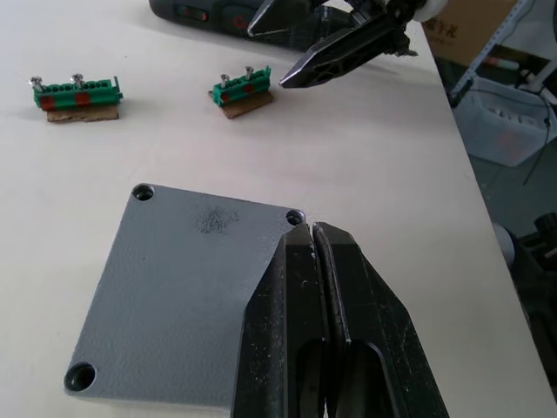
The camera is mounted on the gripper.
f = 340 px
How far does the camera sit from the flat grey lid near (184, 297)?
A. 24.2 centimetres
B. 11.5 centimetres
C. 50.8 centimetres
B. 11.5 centimetres

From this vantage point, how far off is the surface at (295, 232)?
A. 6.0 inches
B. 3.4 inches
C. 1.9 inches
B. 3.4 inches

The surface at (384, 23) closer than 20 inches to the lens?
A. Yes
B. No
A. Yes

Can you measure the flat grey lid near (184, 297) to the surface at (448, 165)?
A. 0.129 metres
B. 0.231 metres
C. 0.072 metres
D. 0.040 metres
B. 0.231 metres

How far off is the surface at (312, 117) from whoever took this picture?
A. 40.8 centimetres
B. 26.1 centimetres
B. 26.1 centimetres

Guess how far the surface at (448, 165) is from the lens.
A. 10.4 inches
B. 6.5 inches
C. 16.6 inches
A. 10.4 inches

